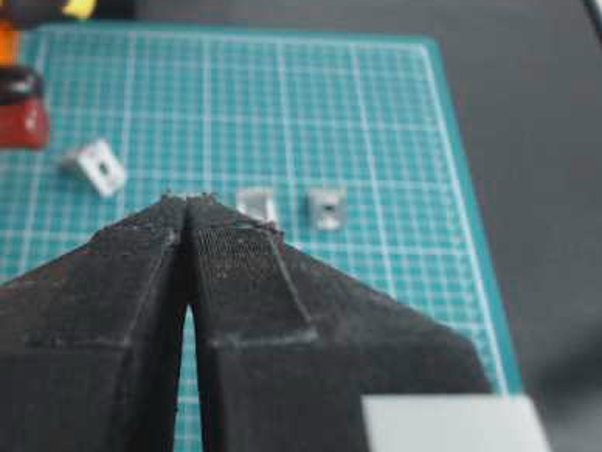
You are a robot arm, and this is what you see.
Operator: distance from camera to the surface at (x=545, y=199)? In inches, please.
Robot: 23.8 in.
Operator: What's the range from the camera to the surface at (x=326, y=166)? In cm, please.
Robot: 59.6 cm.
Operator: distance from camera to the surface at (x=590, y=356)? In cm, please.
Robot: 53.5 cm.
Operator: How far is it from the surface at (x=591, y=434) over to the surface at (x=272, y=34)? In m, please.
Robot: 0.327 m.
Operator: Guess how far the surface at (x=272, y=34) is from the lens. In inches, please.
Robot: 26.4 in.
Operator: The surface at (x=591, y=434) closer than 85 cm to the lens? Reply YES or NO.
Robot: YES.
